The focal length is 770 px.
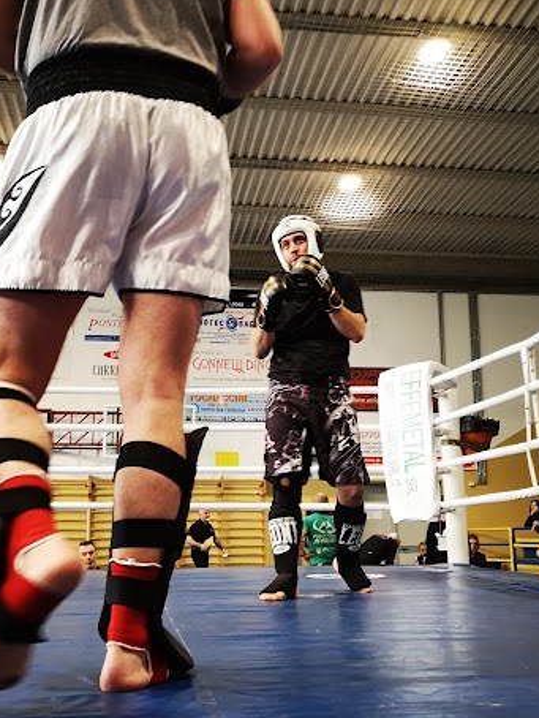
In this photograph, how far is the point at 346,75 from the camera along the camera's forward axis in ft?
22.7

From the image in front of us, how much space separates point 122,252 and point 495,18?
619 cm

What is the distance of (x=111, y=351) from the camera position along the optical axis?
9.45 metres

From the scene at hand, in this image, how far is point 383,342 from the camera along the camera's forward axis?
10.2 meters

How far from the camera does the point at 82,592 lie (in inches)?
91.9

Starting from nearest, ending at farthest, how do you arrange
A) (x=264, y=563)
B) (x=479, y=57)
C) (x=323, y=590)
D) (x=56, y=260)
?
(x=56, y=260) < (x=323, y=590) < (x=479, y=57) < (x=264, y=563)

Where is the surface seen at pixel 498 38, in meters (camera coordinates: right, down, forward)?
(1.83, -2.56, 6.48)

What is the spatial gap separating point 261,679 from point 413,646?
1.30 feet

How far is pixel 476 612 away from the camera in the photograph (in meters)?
1.82

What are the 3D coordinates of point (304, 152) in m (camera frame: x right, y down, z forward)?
(0.34, -2.08, 7.97)

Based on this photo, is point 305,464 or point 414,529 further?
point 414,529

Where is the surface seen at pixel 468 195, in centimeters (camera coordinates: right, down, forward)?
(221, -181, 883)

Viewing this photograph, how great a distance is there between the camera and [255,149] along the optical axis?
26.0 feet

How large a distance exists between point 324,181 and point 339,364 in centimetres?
613

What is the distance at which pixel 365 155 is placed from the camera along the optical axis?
26.4 ft

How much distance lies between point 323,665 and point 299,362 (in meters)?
1.55

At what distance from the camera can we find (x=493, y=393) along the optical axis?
33.9ft

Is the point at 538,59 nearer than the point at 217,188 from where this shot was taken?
No

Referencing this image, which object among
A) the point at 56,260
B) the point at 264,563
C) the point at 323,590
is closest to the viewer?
the point at 56,260

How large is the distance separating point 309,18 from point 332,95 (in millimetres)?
1063

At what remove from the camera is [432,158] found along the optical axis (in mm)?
8145

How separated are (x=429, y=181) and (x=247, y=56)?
7.64 metres

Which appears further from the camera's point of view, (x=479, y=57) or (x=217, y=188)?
(x=479, y=57)
